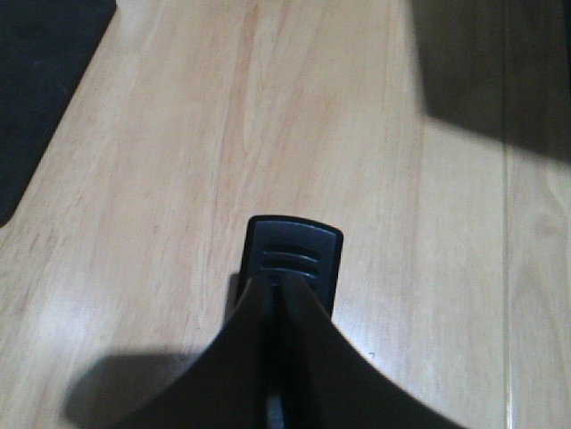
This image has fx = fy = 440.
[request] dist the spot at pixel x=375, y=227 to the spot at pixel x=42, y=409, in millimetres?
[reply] 170 millimeters
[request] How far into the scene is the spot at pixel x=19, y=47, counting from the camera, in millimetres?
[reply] 248 millimeters
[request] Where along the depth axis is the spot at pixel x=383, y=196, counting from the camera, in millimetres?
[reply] 231 millimeters
